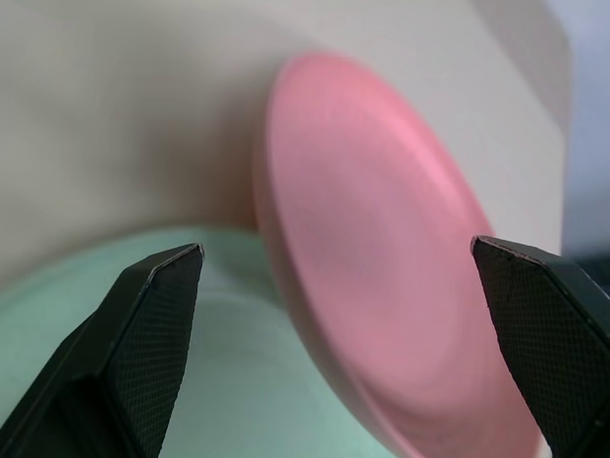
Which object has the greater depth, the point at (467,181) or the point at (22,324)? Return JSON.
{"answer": "point at (467,181)"}
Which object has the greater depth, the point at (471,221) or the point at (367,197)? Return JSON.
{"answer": "point at (471,221)"}
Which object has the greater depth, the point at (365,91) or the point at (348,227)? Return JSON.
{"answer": "point at (365,91)"}
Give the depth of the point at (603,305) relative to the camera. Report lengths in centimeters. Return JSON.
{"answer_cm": 6.4}
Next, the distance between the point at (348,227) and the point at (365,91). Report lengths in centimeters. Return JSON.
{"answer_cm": 8.5}
